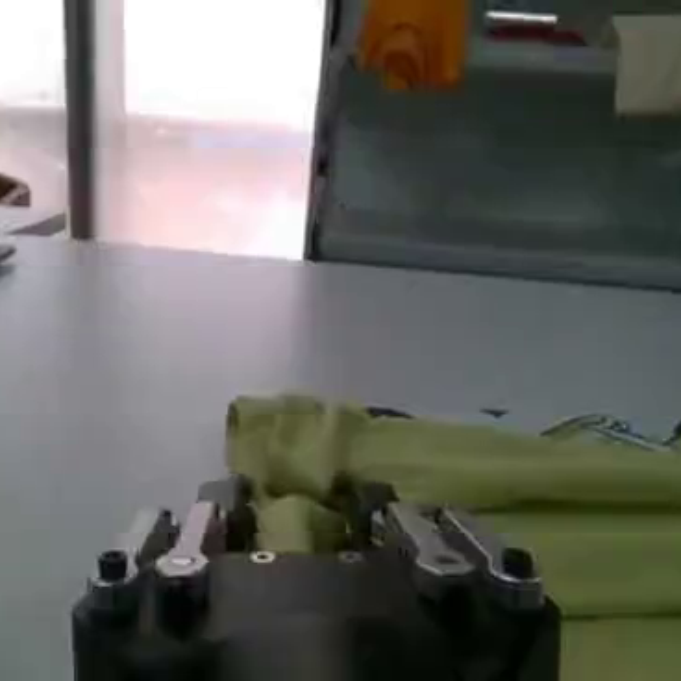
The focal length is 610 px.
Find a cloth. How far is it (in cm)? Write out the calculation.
Position in the image: (411, 45)
Edges: (358, 45), (467, 45)
Size in pixels = 467 − 358 = 109 px
True size ≈ 18.8 cm
Depth = focal length × true size ÷ size in pixels = 610 × 18.8 ÷ 109 = 105.2 cm
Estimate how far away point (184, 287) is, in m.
0.52
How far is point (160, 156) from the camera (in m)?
1.76
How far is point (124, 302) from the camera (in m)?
0.46
